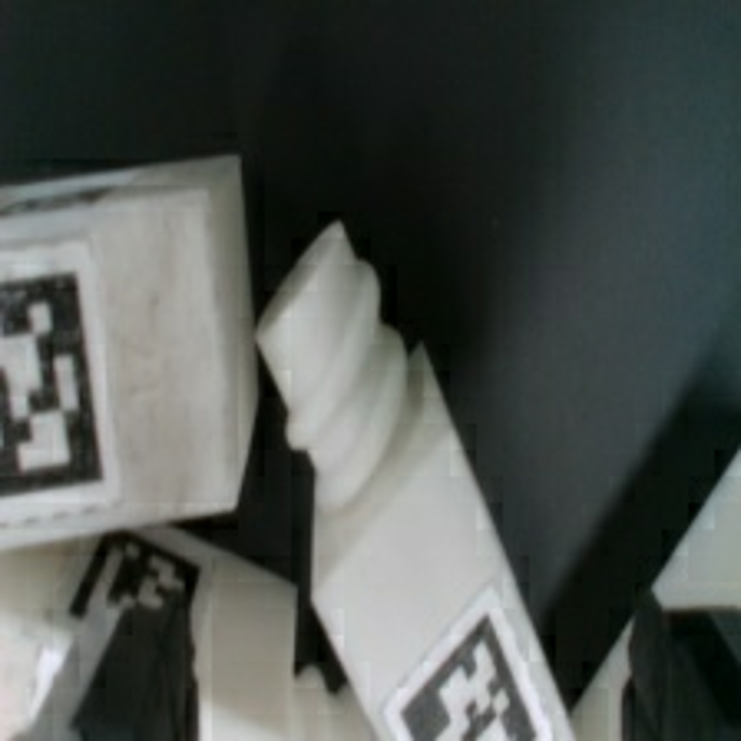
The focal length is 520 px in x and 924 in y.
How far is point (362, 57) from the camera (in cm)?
10.7
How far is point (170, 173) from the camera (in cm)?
9.7
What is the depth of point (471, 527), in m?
0.094
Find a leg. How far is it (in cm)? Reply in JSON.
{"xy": [382, 464], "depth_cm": 9.5}
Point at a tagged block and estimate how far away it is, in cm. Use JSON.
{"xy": [100, 332], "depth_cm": 8.2}
